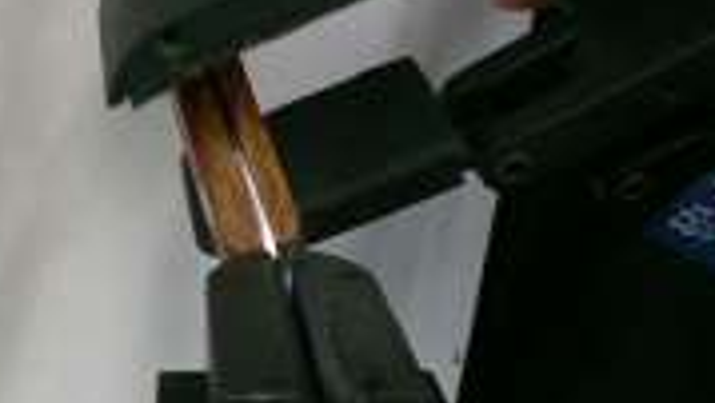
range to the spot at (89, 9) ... 19.2 centimeters.
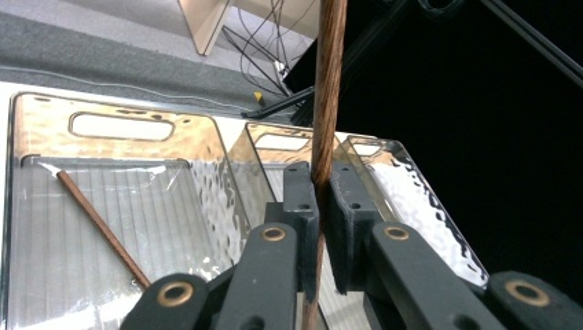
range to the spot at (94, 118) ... 25.4 centimeters.
